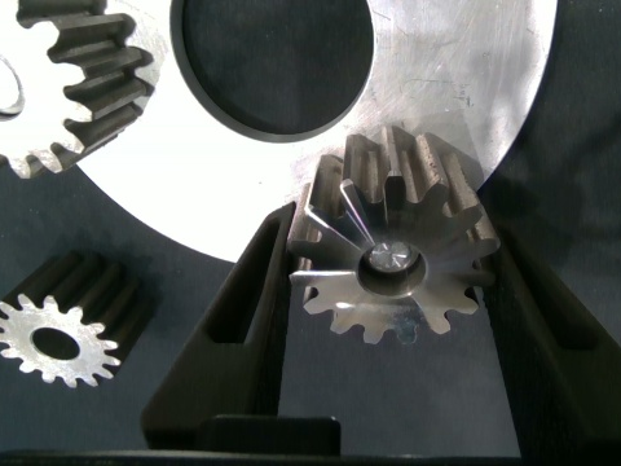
Question: Give me the range from the camera to the silver plate at (479, 92). Reply in plain English.
Answer: Maybe 10.4 centimetres.

Question: Check which of pixel (57, 96) and pixel (334, 401) is farther from the camera. Reply in plain English.
Answer: Pixel (334, 401) lies farther out.

Question: Any idea how far pixel (57, 96) is from the silver plate at (479, 92)? Reply in plain English.
Answer: About 9.6 centimetres.

Question: How far into the scene is the larger gear at (395, 253), counting from the camera? Reply in plain English.
Answer: Estimated at 10.2 centimetres.

